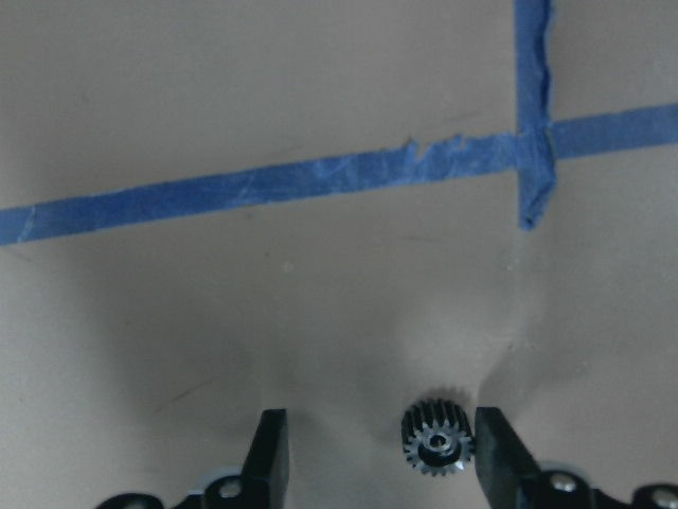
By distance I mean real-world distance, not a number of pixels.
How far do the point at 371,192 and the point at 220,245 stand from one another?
4.5cm

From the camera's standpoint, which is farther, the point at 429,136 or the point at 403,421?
the point at 403,421

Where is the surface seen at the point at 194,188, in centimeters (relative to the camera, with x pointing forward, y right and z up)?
(13.3, -4.0, 1.8)

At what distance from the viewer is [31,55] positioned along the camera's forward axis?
121 mm

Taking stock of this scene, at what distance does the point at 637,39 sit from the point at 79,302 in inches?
6.49

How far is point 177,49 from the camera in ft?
0.394

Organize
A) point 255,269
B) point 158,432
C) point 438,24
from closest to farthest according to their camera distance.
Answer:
1. point 438,24
2. point 255,269
3. point 158,432

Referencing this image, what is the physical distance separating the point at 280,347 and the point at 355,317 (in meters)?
0.025

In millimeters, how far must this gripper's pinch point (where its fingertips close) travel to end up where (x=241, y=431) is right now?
46

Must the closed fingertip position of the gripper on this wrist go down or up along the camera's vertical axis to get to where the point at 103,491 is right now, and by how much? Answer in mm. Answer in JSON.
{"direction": "down", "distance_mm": 26}

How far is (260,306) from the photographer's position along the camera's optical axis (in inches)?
5.72

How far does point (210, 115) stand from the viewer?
126mm

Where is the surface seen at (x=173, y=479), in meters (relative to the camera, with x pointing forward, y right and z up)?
(0.171, -0.059, -0.078)

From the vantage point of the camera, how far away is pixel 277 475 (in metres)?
0.132

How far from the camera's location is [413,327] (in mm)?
146

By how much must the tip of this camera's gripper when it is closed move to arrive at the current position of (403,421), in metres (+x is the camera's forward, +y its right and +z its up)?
(-0.003, 0.007, 0.005)

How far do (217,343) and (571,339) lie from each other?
0.107 metres

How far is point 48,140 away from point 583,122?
13.8 centimetres

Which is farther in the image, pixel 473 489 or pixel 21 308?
pixel 473 489

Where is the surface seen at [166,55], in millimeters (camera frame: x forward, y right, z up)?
(121, -43, 49)

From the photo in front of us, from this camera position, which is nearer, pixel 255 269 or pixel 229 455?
pixel 255 269

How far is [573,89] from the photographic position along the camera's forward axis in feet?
0.397

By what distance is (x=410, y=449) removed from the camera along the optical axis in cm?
15.2

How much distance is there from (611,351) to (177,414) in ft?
0.451

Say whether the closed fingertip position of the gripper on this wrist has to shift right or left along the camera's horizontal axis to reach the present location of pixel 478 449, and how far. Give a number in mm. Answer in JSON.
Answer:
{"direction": "right", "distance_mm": 29}

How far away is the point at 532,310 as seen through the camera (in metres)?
0.143

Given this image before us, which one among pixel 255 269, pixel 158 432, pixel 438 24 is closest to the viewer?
pixel 438 24
